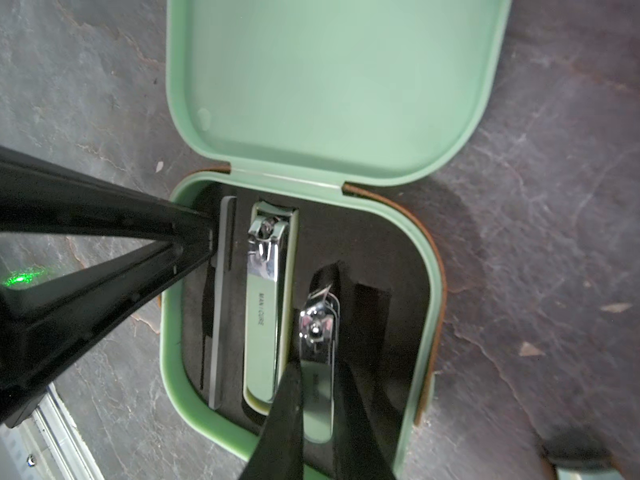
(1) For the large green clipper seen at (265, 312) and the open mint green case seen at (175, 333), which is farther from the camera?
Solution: The open mint green case lies farther out.
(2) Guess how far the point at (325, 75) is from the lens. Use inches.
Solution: 3.4 in.
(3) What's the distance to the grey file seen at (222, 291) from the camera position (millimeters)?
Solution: Somewhere near 112 mm.
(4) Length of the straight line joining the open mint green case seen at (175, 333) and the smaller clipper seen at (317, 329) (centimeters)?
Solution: 7.8 cm or so.
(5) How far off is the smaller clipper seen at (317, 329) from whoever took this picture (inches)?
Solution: Around 3.4 in.
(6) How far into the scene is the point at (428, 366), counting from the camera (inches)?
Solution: Roughly 3.4 in.
